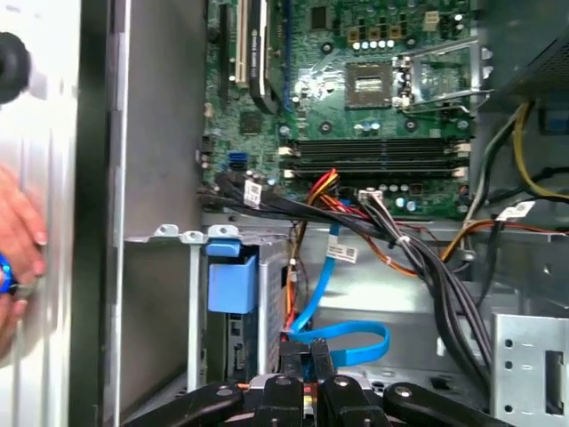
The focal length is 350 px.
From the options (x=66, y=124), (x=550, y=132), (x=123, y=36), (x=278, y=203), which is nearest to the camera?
(x=123, y=36)

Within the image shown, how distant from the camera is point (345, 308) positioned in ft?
1.091

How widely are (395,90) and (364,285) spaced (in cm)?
17.8

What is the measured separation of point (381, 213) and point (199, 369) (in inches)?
6.39

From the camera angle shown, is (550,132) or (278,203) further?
(550,132)

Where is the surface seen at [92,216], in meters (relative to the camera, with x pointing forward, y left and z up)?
(0.190, 0.103, 0.000)

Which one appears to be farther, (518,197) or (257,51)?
(518,197)

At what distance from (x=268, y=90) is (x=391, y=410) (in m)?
0.239

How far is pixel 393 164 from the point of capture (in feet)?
0.997

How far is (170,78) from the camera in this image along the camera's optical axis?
0.944 ft

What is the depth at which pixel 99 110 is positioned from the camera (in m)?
0.191

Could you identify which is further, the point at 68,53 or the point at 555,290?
the point at 68,53

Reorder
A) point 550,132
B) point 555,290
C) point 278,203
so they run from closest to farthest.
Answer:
1. point 555,290
2. point 278,203
3. point 550,132

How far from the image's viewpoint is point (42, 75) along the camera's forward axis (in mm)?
408

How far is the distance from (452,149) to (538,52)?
9.3cm

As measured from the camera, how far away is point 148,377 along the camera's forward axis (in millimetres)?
254

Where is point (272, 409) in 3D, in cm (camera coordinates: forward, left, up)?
(9.4, 0.3, -5.2)

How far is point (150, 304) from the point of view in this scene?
0.262m

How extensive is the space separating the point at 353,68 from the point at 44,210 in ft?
1.216

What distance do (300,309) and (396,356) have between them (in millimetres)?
100

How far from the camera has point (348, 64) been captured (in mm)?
319

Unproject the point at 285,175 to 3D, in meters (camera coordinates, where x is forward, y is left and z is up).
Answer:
(0.308, -0.003, 0.036)

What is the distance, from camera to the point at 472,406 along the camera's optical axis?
276 mm
